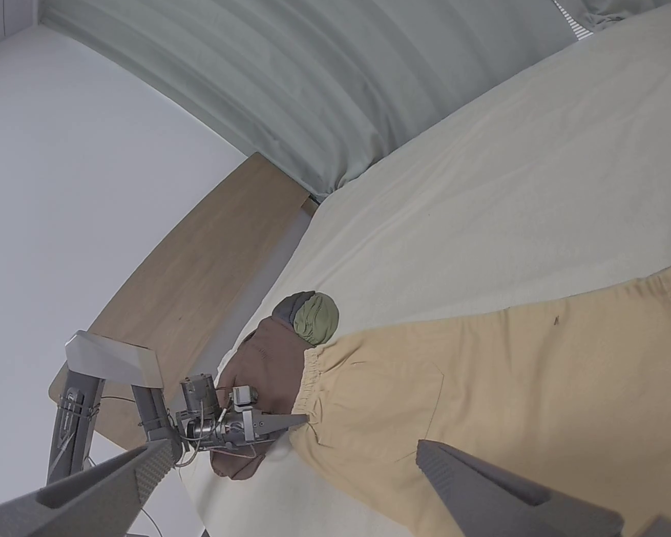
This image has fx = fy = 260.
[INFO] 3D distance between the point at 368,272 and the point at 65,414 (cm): 61
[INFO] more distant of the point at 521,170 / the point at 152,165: point at 152,165
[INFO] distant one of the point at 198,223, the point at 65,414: point at 198,223
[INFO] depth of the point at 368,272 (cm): 59
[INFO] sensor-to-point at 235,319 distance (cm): 103
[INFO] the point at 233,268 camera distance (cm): 109
